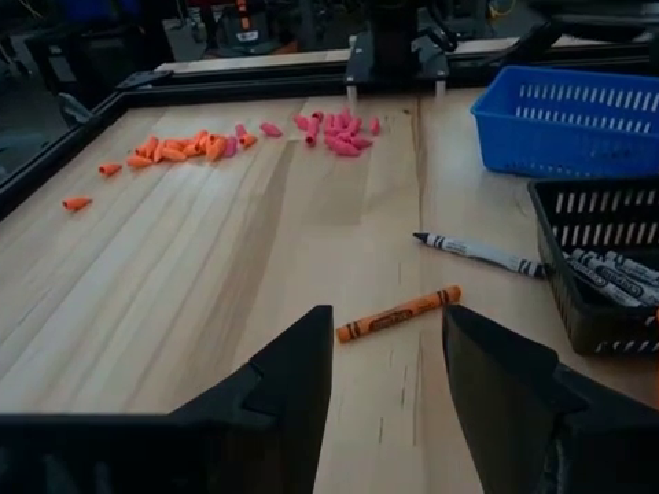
Prompt: Is the surface at 216,69 or is the black tray at 655,261 the farther one from the camera?
Response: The surface at 216,69 is further.

Prompt: Of the surface at 442,65 and the surface at 499,280, which sits deeper in the scene?
Response: The surface at 442,65, I'd say.

Prompt: For this image, determine the depth of the surface at 544,372. Give it in millimetres. A rough figure will do.
Response: Approximately 68 mm.

Prompt: Of the surface at 503,139 and the surface at 157,357, is the latter farther from the camera? Write 1 for yes and 0 for no.
Response: 0

Prompt: please estimate depth for the surface at 210,369
Give it in millimetres. A rough figure will do.
Response: It's roughly 266 mm from the lens.

Prompt: The black tray at 655,261 from the surface at 503,139, distance (millimetres)? A rough figure will do.
Response: 145 mm or so.

